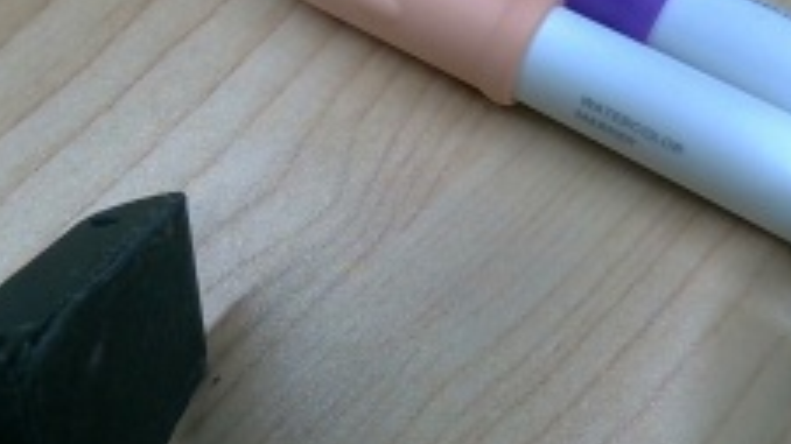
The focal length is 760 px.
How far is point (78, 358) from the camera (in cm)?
6.0
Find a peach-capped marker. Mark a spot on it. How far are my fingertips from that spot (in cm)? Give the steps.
Where the fingertips would meet: at (519, 272), depth ≈ 11.2 cm
Peach-capped marker: at (481, 22), depth ≈ 10.5 cm
Ahead = object depth − fingertip depth = 10.5 − 11.2 = -0.7 cm
Right of the fingertips ≈ -0.6 cm
Down from the fingertips ≈ -3.5 cm
Distance = √(ahead² + right² + down²) = √((-0.7)² + (-0.6)² + (-3.5)²) = 3.6 cm
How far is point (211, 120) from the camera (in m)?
0.115
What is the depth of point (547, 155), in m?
0.113
